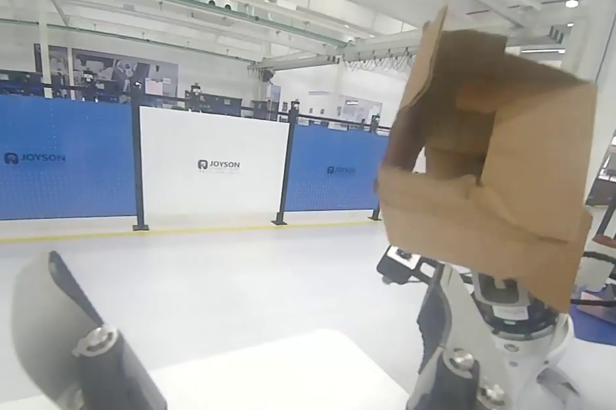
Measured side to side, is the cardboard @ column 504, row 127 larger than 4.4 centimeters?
yes

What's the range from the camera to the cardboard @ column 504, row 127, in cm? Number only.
13.1

